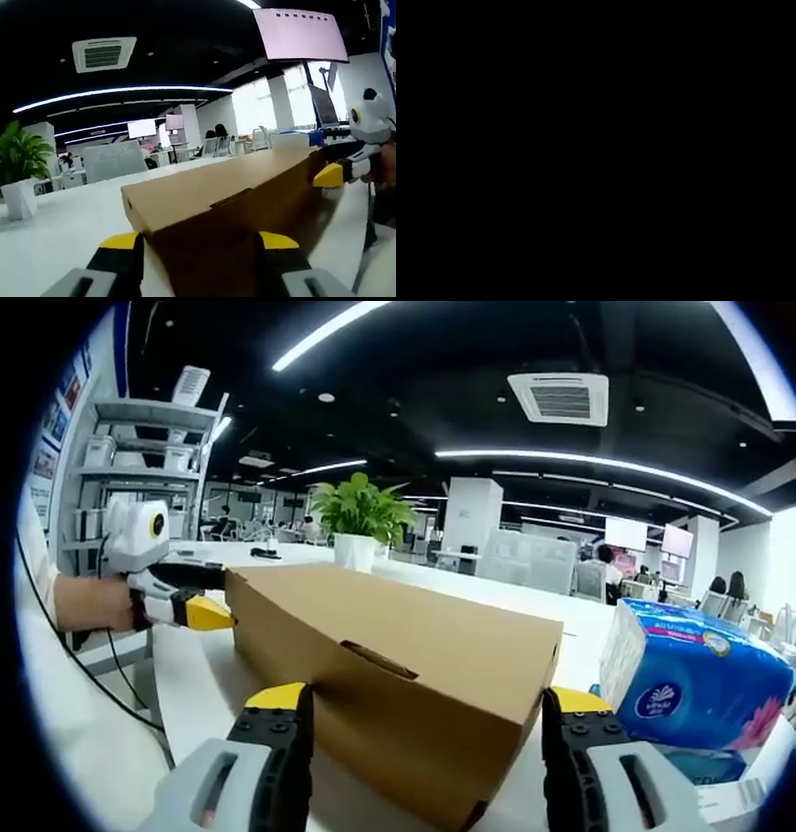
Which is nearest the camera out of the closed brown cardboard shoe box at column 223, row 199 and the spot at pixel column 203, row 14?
the closed brown cardboard shoe box at column 223, row 199
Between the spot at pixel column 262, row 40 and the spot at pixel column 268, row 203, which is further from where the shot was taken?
the spot at pixel column 262, row 40
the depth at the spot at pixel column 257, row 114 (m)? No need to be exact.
5.2 m
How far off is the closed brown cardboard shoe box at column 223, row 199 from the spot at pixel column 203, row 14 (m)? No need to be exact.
2.8 m
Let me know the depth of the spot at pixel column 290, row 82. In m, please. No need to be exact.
4.2 m
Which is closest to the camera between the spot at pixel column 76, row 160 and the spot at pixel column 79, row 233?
the spot at pixel column 79, row 233
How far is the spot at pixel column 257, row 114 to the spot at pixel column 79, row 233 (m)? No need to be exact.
5.6 m
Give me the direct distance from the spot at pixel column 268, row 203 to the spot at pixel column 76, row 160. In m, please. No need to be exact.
5.4 m
